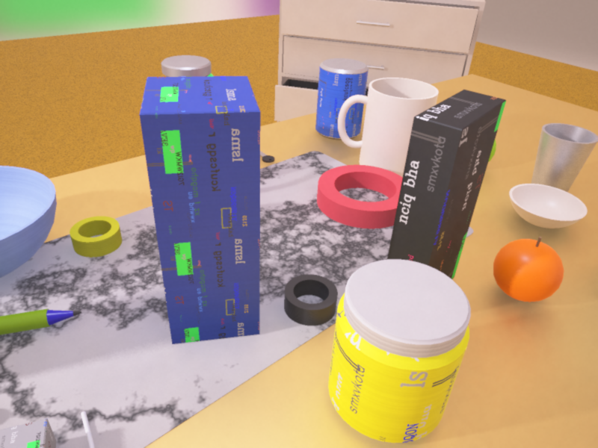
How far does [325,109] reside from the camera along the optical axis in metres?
0.737

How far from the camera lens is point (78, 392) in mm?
350

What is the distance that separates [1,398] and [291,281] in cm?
23.8

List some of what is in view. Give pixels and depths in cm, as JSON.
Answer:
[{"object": "bowl", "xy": [546, 205], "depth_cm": 60.2}, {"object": "cup", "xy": [562, 154], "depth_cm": 60.2}, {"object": "box", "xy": [444, 178], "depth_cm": 34.5}]

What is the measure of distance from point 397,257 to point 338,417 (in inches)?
5.39

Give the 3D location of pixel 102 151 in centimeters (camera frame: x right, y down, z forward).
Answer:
(-97.7, -35.8, 236.9)

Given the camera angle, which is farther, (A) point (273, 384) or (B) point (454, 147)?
(A) point (273, 384)

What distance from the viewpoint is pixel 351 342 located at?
0.976 ft

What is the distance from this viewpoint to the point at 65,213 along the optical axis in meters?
0.547

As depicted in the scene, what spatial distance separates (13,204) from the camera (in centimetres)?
50.6

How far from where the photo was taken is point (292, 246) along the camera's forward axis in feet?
1.685

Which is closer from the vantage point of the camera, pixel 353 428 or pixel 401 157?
pixel 353 428

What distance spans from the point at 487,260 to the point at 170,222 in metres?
0.345

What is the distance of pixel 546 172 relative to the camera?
24.71 inches

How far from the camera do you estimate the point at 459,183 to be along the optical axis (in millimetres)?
365

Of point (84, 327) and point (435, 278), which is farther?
point (84, 327)

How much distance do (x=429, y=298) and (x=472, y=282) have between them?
0.195 metres

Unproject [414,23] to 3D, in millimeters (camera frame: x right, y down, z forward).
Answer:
(404, -702, 1671)
